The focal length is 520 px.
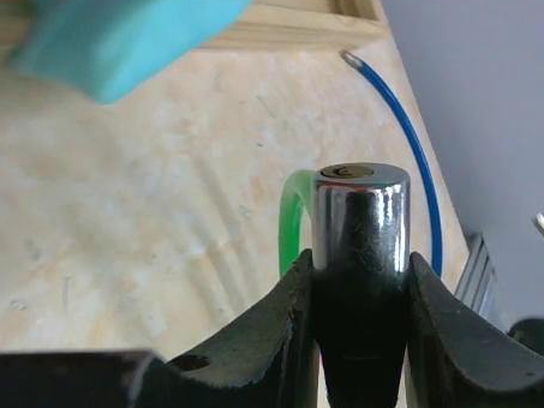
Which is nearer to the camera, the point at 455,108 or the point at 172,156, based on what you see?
the point at 172,156

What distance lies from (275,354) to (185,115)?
29.9 cm

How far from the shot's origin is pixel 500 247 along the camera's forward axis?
2.746ft

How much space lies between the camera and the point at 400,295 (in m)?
0.110

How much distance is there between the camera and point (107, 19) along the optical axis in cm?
17.6

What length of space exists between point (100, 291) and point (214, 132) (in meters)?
0.142

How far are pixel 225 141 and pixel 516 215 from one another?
604 millimetres

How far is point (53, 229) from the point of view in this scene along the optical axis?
27.3 cm

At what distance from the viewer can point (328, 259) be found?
0.346 feet

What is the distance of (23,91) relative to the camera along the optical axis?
276 mm

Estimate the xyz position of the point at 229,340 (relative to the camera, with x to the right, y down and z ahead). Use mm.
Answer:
(-6, 22, 86)

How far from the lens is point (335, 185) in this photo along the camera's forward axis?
0.099 m

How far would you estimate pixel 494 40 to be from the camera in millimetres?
717

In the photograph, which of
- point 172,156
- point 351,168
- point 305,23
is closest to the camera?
point 351,168

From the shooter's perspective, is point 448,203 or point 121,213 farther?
point 448,203

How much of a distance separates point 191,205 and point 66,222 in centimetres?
8.5

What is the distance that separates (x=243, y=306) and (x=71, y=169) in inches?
5.58

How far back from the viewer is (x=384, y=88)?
63.2cm

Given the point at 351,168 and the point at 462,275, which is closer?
the point at 351,168

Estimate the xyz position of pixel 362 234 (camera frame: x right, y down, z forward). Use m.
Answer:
(0.018, 0.006, 0.100)

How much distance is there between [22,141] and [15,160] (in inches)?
0.41

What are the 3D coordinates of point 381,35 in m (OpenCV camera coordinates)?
(0.119, -0.183, 0.549)

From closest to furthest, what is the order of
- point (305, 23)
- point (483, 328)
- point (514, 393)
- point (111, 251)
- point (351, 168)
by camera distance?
point (514, 393)
point (483, 328)
point (351, 168)
point (111, 251)
point (305, 23)
